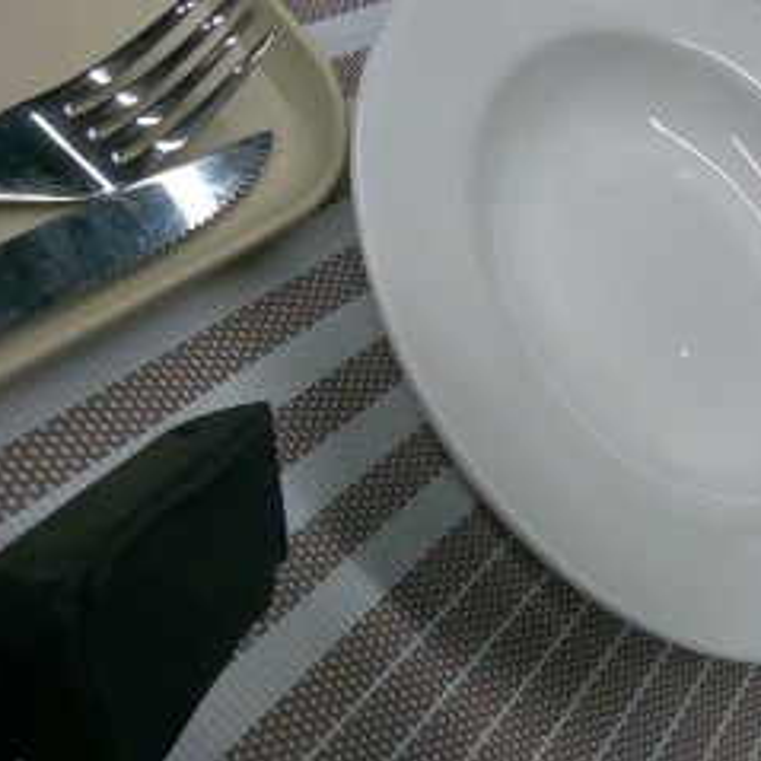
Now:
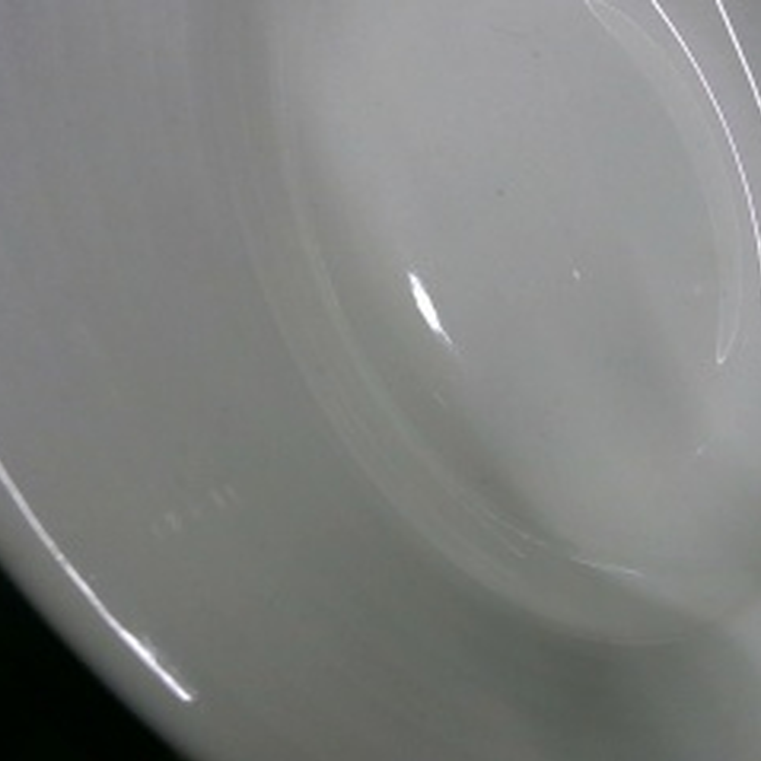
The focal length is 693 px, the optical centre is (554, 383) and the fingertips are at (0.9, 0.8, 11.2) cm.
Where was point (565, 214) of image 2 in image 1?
[657, 293]
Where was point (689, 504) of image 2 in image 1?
out of view
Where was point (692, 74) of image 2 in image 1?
[742, 201]
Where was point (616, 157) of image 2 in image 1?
[687, 256]
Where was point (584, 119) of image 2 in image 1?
[664, 238]
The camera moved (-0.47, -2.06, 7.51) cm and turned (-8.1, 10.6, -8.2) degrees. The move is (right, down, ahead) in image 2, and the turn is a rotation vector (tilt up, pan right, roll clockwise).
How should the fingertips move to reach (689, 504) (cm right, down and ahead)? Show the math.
In image 1: out of view, so can't triangulate
Depth by eye ≈ 13.5 cm
Right of the camera = (x − centre x) × depth / focal length = (689 − 554) × 13.5 / 693 = 2.6 cm
Down from the camera = (y − centre y) × depth / focal length = (504 − 383) × 13.5 / 693 = 2.4 cm
From the fingertips = (right, down, depth) − fingertips = (2.6, 2.4, 13.5) − (0.9, 0.8, 11.2) = (1.7, 1.6, 2.3) cm
Between the fingers? no
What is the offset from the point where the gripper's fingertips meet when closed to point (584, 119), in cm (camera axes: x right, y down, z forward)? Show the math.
In image 1: (664, 238)
Lens distortion: small
With the camera's turn undone = (664, 238) rotated by (8.1, -10.6, 8.2) degrees = (564, 144)
Parallax in y = 144 − 119 = 25 px
Pixels from centre = 144 − 383 = -239 px
Depth = (focal length × move down − pixels from centre × move ahead) / parallax = (693 × (-2.06) − (-239) × 7.51) / 25 = (-1427.58 − (-1794.89)) / 25 = 367.31 / 25 = 14.7 cm
Right of the camera = (x − centre x) × depth / focal length = (584 − 554) × 14.7 / 693 = 0.6 cm
Down from the camera = (y − centre y) × depth / focal length = (119 − 383) × 14.7 / 693 = -5.6 cm
From the fingertips = (right, down, depth) − fingertips = (0.6, -5.6, 14.7) − (0.9, 0.8, 11.2) = (-0.3, -6.4, 3.5) cm
Between the fingers? no
